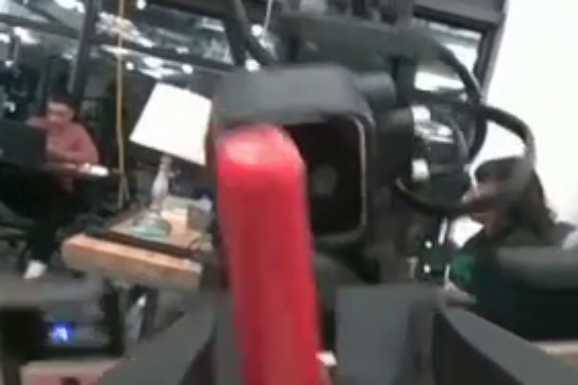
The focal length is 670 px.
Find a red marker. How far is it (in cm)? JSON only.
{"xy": [259, 162], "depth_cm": 8.2}
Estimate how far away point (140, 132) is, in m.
2.079
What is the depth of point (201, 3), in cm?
443.7
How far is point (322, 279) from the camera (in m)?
0.201
